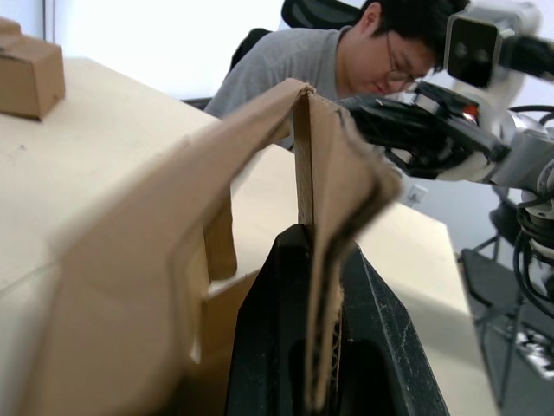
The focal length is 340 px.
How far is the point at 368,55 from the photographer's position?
77.0 cm

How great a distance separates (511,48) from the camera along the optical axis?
0.208 m

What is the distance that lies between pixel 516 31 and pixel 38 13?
93.7 centimetres

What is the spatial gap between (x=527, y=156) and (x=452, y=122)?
97 mm

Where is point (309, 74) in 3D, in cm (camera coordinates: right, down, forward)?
(7.7, -31.6, 82.7)

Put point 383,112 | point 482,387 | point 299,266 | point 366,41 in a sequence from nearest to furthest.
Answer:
1. point 299,266
2. point 383,112
3. point 482,387
4. point 366,41

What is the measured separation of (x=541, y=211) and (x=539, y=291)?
10.8 cm

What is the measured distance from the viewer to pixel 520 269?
0.383m

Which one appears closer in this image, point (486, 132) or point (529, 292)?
point (486, 132)

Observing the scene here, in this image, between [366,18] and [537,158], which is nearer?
[537,158]

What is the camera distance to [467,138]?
0.716 ft

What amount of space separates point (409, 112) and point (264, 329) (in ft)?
0.666

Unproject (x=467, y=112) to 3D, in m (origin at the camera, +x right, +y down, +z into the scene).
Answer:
(0.127, -0.063, 0.228)

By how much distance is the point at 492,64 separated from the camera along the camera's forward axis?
21.5 cm

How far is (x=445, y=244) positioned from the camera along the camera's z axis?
0.567 meters

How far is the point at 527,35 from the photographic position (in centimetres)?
20.3

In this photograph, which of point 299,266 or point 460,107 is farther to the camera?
point 460,107

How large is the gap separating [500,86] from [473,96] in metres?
0.017

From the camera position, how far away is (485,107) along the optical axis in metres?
0.234

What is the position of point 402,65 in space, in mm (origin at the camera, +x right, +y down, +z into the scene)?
(273, -307, 746)

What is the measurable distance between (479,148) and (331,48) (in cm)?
69.3

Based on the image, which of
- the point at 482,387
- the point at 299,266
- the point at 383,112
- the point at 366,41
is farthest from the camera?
the point at 366,41

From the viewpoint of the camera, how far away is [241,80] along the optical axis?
2.773 feet
